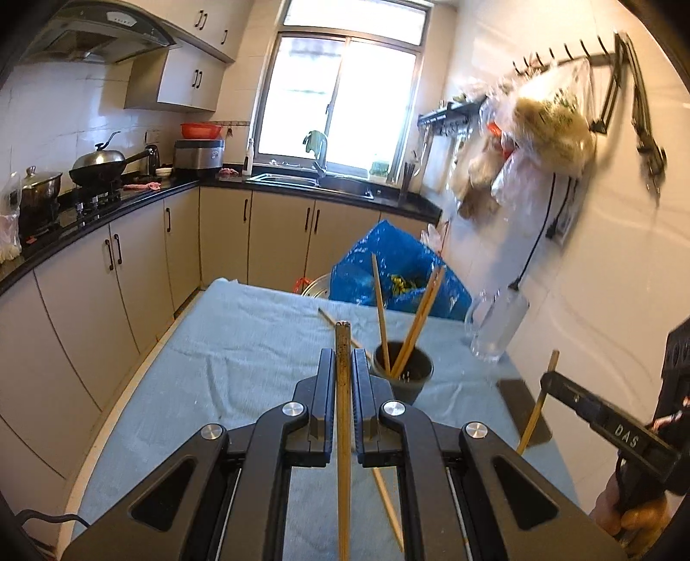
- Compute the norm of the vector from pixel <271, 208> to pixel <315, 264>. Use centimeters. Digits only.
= 42.3
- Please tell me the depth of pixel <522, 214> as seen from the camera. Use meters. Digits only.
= 0.614
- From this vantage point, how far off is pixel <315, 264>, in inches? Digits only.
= 62.4
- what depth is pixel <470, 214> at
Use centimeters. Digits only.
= 101.9
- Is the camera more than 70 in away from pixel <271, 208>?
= No.
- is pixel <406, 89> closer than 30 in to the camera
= No.
